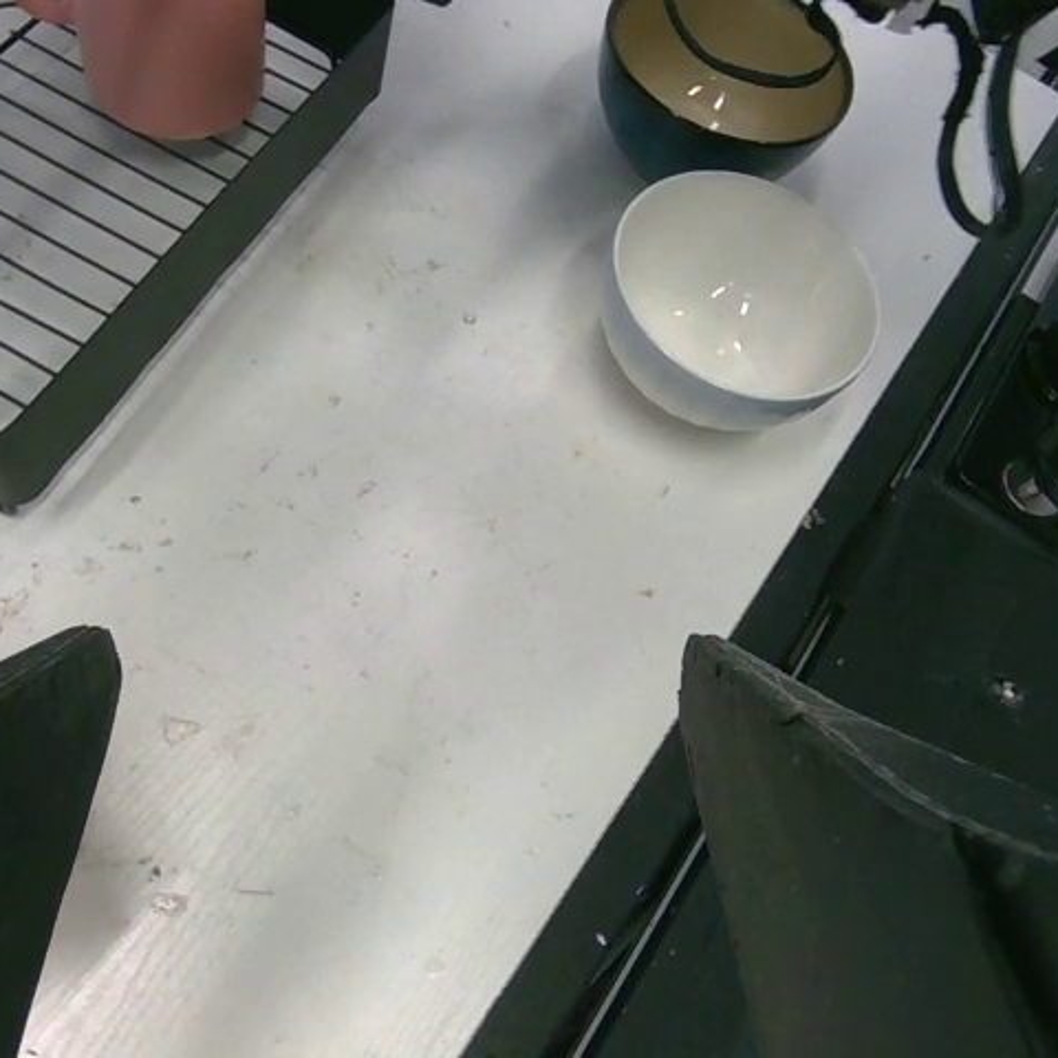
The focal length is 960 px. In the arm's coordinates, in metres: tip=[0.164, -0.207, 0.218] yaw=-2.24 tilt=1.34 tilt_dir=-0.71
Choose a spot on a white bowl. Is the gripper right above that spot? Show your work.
White bowl: pixel (741, 318)
Going straight down, the gripper lands at: (314, 844)
Error right in the image ~ 0.180 m
Error up in the image ~ 0.234 m
Image right, in the arm's axes = (cos(yaw), sin(yaw)) = (cos(-2.24), sin(-2.24)) = (-0.620, -0.784)
Image up, in the arm's axes = (-sin(yaw), cos(yaw)) = (0.784, -0.620)
Move = error right * image right + error up * image up = 0.180 * (-0.620, -0.784) + 0.234 * (0.784, -0.620) = (0.072, -0.286) m
Goal = tip + move = (0.164, -0.207) + (0.072, -0.286) = (0.236, -0.493) m
Distance to move = sqrt(0.072**2 + (-0.286)**2) = 0.295 m
Lined up (within 0.02 m)? 0.295 >= 0.02, so no
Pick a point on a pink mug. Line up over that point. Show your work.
Pink mug: pixel (170, 49)
Going straight down, the gripper lands at: (314, 844)
Error right in the image ~ -0.081 m
Error up in the image ~ 0.298 m
Image right, in the arm's axes = (cos(yaw), sin(yaw)) = (cos(-2.24), sin(-2.24)) = (-0.620, -0.784)
Image up, in the arm's axes = (-sin(yaw), cos(yaw)) = (0.784, -0.620)
Move = error right * image right + error up * image up = -0.081 * (-0.620, -0.784) + 0.298 * (0.784, -0.620) = (0.284, -0.121) m
Goal = tip + move = (0.164, -0.207) + (0.284, -0.121) = (0.448, -0.328) m
Distance to move = sqrt(0.284**2 + (-0.121)**2) = 0.309 m
Lined up before the move (within 0.02 m)? 0.309 >= 0.02, so no
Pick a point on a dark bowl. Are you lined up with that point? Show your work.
Dark bowl: pixel (664, 144)
Going straight down, the gripper lands at: (314, 844)
Error right in the image ~ 0.141 m
Error up in the image ~ 0.312 m
Image right, in the arm's axes = (cos(yaw), sin(yaw)) = (cos(-2.24), sin(-2.24)) = (-0.620, -0.784)
Image up, in the arm's axes = (-sin(yaw), cos(yaw)) = (0.784, -0.620)
Move = error right * image right + error up * image up = 0.141 * (-0.620, -0.784) + 0.312 * (0.784, -0.620) = (0.157, -0.304) m
Goal = tip + move = (0.164, -0.207) + (0.157, -0.304) = (0.321, -0.511) m
Distance to move = sqrt(0.157**2 + (-0.304)**2) = 0.342 m
Lined up (within 0.02 m)? 0.342 >= 0.02, so no
